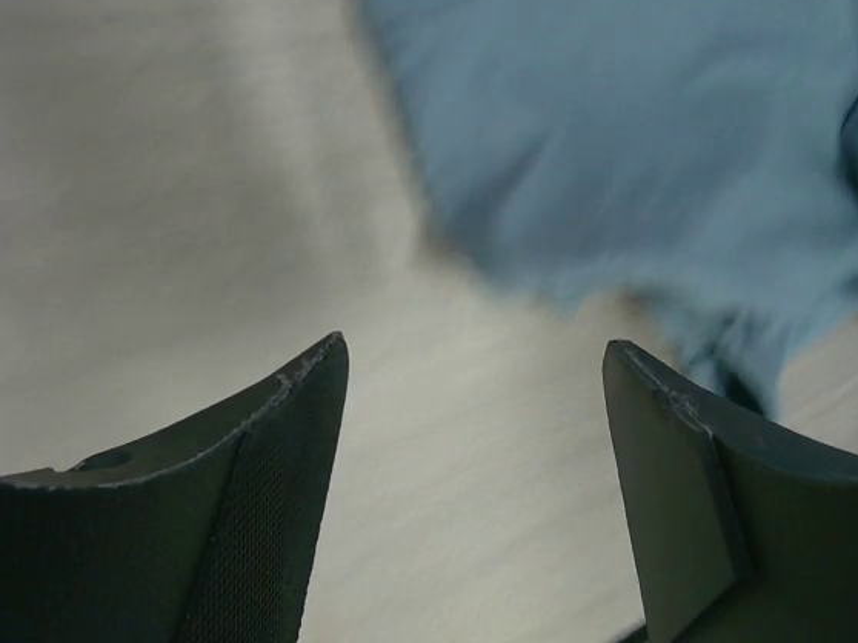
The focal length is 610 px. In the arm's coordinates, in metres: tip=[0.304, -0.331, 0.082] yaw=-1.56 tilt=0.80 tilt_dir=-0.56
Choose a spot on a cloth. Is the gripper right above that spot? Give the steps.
Cloth: pixel (709, 111)
Going straight down, the gripper lands at: (388, 294)
Gap right in the picture ≈ 0.143 m
Gap up in the picture ≈ 0.063 m
Picture right, in the arm's axes = (cos(yaw), sin(yaw)) = (cos(-1.56), sin(-1.56)) = (0.011, -1.000)
Picture up, in the arm's axes = (-sin(yaw), cos(yaw)) = (1.000, 0.011)
Move = gap right * picture right + gap up * picture up = 0.143 * (0.011, -1.000) + 0.063 * (1.000, 0.011) = (0.065, -0.142) m
Target = tip + move = (0.304, -0.331) + (0.065, -0.142) = (0.369, -0.473) m
Length of the move = sqrt(0.065^2 + (-0.142)^2) = 0.156 m
Lined up (within 0.02 m)? 0.156 >= 0.02, so no
